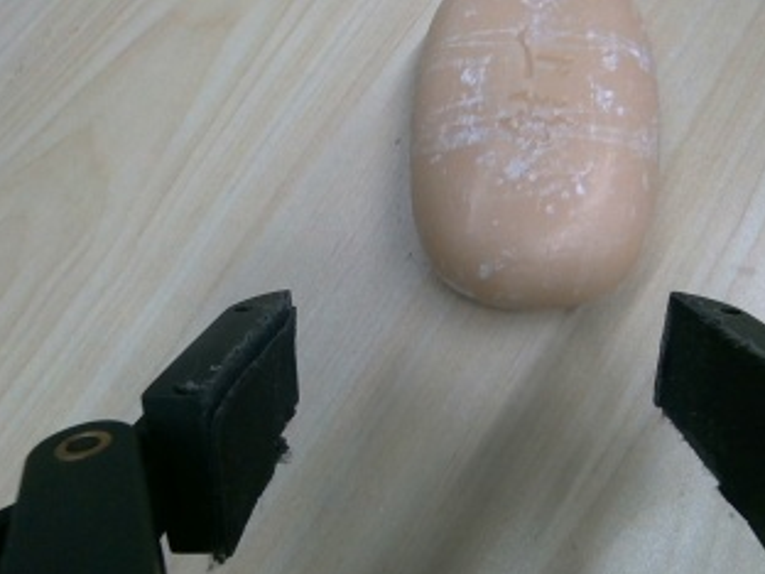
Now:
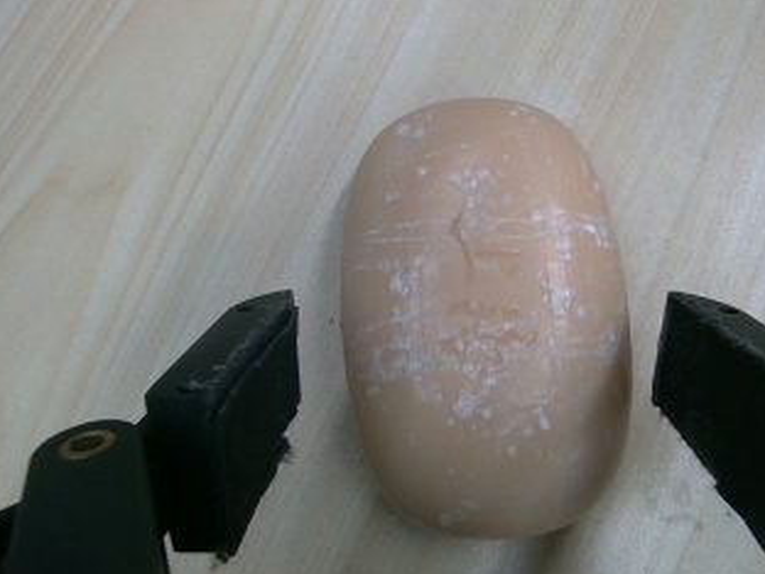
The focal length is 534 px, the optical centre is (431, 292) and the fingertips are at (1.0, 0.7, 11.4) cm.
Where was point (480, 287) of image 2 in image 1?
[537, 82]
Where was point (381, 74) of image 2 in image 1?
out of view
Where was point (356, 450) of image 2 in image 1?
[407, 245]
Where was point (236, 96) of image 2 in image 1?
out of view
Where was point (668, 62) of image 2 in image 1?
out of view
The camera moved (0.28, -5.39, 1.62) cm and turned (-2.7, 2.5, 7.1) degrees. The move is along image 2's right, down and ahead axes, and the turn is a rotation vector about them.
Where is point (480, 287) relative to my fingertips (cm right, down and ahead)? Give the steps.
Same point in image 1: (537, 82)
Lens distortion: small
With the camera's turn undone = (537, 82) rotated by (2.7, -2.5, -7.1) degrees = (486, 44)
Shift in y = 44 - 287 = -243 px
Pixels from centre = 44 - 292 = -248 px
Depth = (focal length * move down - pixels from centre * move ahead) / shift = (534 * (-5.39) - (-248) * 1.62) / (-243) = (-2878.26 - (-401.76)) / (-243) = -2476.5 / (-243) = 10.2 cm
Right of the camera = (x - centre x) * depth / focal length = (480 - 431) * 10.2 / 534 = 0.9 cm
Down from the camera = (y - centre y) * depth / focal length = (287 - 292) * 10.2 / 534 = -0.1 cm
Offset = (right, down, depth) - fingertips = (0.9, -0.1, 10.2) - (1.0, 0.7, 11.4) = (-0.1, -0.8, -1.2) cm
Between the fingers? maybe
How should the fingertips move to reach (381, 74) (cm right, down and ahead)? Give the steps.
Same point in image 1: out of view, so can't triangulate
Estimated depth: about 14.0 cm
Right of the camera = (x - centre x) * depth / focal length = (381 - 431) * 14.0 / 534 = -1.3 cm
Down from the camera = (y - centre y) * depth / focal length = (74 - 292) * 14.0 / 534 = -5.7 cm
Offset = (right, down, depth) - fingertips = (-1.3, -5.7, 14.0) - (1.0, 0.7, 11.4) = (-2.3, -6.4, 2.6) cm
Between the fingers? no
